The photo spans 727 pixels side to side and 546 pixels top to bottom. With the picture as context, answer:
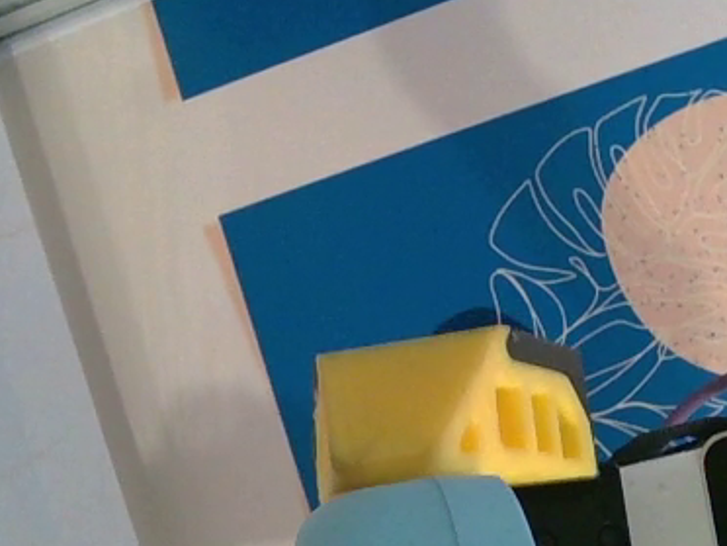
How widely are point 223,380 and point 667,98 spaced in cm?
46.2

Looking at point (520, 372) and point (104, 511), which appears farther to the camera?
point (104, 511)

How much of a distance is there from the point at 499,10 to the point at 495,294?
0.808 ft

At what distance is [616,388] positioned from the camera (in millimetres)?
641

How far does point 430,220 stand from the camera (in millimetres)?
681

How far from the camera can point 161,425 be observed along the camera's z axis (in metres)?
0.717

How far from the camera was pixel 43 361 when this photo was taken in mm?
608

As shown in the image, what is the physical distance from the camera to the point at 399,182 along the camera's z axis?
2.260 ft

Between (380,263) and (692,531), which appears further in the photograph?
(380,263)

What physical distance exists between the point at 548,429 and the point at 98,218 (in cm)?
67.3

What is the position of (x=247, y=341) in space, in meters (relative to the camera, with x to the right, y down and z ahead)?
(-0.105, 0.063, 0.706)

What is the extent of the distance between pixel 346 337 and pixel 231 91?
0.247 meters

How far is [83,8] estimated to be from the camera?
0.743m

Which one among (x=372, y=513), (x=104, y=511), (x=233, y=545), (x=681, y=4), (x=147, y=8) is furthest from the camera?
(x=147, y=8)

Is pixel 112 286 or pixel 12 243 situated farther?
pixel 112 286

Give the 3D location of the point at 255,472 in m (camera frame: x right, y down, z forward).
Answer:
(-0.098, 0.182, 0.697)

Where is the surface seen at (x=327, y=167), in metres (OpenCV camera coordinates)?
(-0.031, -0.093, 0.702)

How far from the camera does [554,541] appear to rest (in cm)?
16.2

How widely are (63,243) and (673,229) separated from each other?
54.8 centimetres

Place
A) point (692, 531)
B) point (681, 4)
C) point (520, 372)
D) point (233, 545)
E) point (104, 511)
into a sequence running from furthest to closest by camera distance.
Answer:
point (233, 545), point (681, 4), point (104, 511), point (692, 531), point (520, 372)

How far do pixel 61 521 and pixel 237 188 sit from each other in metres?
0.319

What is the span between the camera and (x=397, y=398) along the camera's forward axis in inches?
4.41

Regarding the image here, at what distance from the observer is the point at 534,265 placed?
66.1 cm
